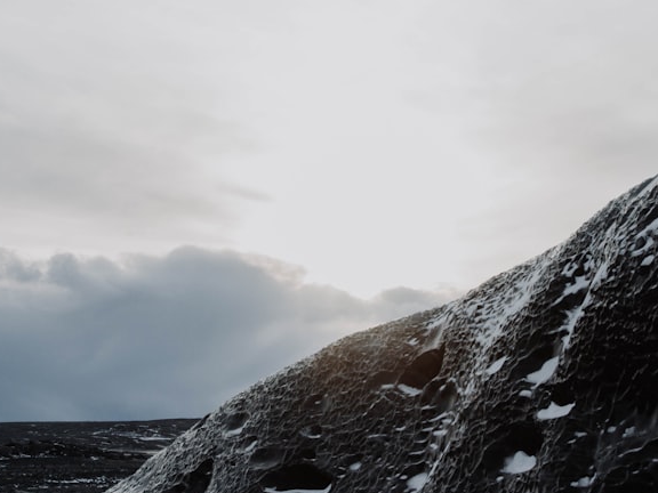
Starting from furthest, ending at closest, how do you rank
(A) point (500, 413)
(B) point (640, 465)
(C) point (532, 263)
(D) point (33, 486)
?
(D) point (33, 486)
(C) point (532, 263)
(A) point (500, 413)
(B) point (640, 465)

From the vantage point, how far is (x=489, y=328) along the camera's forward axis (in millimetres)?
21268

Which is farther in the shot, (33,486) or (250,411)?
(33,486)

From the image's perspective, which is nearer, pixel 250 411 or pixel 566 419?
pixel 566 419

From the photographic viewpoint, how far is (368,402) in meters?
22.9

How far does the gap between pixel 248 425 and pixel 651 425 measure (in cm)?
1114

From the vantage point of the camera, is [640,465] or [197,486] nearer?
[640,465]

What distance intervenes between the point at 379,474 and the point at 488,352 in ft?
11.4

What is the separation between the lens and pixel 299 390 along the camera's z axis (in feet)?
80.0

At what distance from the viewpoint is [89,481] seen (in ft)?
165

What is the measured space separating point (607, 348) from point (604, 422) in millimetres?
1231

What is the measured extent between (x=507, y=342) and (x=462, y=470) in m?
2.61

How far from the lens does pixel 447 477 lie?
19156mm

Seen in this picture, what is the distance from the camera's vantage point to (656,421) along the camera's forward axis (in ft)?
52.8

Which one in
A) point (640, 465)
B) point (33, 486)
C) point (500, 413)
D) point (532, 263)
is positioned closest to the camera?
point (640, 465)

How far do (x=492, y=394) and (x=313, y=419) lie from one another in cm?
572

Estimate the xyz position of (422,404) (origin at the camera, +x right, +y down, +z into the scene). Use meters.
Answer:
(1.99, 3.38, 22.01)

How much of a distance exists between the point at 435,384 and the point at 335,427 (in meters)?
2.52

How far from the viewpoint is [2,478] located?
162 feet

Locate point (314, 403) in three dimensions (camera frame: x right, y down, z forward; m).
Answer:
(-0.33, 3.65, 23.95)

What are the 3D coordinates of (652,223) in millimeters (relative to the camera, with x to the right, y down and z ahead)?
(5539, -399, 17587)

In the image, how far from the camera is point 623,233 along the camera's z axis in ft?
59.4

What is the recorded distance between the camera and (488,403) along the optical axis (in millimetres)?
19060
